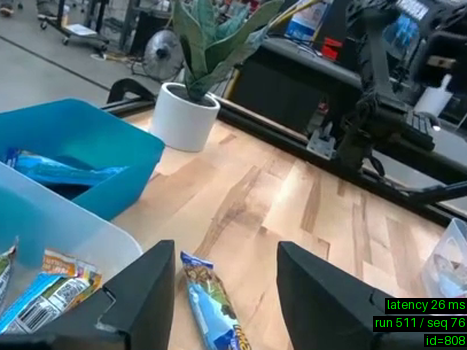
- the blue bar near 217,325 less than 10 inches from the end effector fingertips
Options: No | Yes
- Yes
